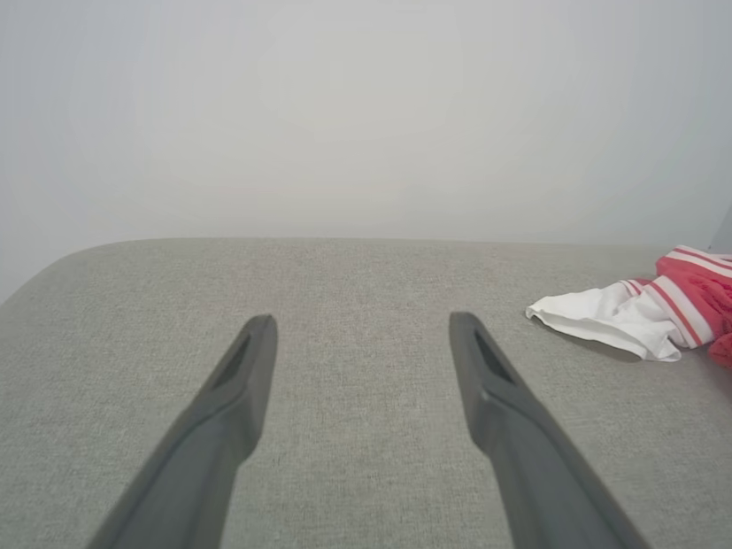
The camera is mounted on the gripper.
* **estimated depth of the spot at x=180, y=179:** 62.0 cm
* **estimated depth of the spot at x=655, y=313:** 32.7 cm
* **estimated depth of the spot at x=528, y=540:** 6.6 cm
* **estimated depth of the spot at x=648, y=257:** 47.1 cm
